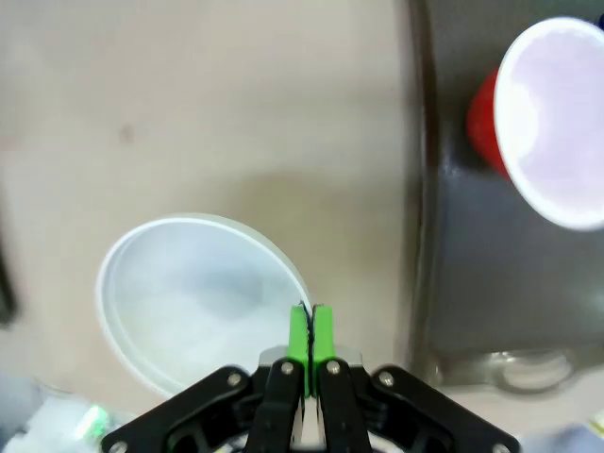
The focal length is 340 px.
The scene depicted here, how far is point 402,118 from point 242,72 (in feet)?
0.395

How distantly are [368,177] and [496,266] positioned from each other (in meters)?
0.128

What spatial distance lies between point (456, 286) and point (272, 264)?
0.168 metres

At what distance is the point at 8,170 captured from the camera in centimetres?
29.2

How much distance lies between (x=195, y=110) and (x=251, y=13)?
0.282 feet

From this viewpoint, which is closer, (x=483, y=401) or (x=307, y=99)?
(x=307, y=99)

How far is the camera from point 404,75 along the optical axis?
214mm

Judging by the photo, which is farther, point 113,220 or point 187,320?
point 113,220

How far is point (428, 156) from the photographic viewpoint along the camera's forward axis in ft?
0.745

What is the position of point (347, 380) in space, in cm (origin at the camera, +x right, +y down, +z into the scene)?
(1.4, 4.7, 10.3)

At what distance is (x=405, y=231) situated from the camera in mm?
250

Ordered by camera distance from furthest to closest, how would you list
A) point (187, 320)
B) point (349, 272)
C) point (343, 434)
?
1. point (349, 272)
2. point (187, 320)
3. point (343, 434)

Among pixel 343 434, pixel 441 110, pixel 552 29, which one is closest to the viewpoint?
pixel 343 434

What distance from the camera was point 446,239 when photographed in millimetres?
245

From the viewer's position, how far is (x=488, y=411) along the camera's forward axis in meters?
0.296

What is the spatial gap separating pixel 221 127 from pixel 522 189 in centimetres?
20.6

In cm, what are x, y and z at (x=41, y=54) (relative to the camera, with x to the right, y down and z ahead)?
(-27.2, -18.7, 24.3)

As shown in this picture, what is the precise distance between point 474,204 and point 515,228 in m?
0.043

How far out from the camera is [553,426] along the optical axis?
0.292 m

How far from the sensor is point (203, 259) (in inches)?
6.67

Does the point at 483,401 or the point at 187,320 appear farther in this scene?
the point at 483,401

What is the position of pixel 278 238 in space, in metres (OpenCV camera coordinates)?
(-0.019, 0.003, 0.267)

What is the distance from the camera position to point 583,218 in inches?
4.79
